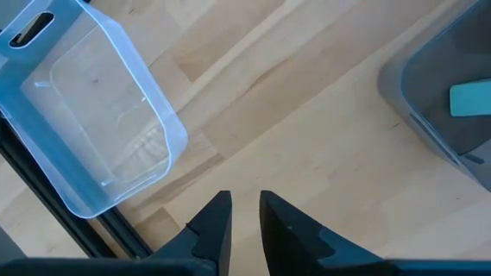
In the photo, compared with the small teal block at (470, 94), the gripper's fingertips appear lower.
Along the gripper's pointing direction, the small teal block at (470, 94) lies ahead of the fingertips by 16 cm.
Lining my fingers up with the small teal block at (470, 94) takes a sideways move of 22 cm to the right.
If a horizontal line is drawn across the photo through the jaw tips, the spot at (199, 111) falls above it.
